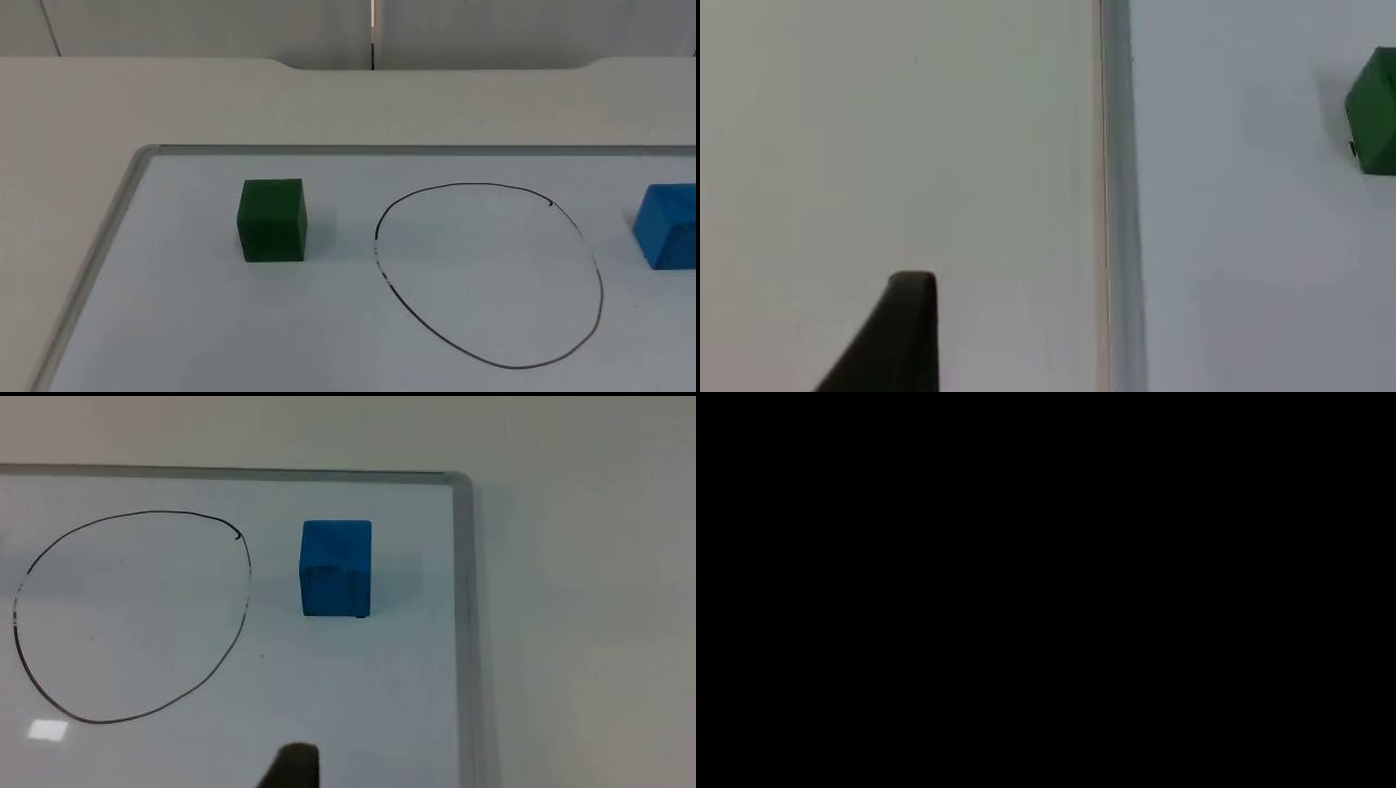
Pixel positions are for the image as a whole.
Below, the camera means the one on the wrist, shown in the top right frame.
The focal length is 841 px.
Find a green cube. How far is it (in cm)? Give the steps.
Location: (1376, 111)
Endpoints: (1370, 56), (1370, 173)
Apparent size = 173 - 56 = 117 px
Actual size: about 6.2 cm
Distance from the camera = focal length * actual size / apparent size = 841 * 6.2 / 117 = 44.6 cm
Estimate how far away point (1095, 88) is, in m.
0.493
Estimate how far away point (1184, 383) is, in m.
0.392
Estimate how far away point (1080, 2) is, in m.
0.533
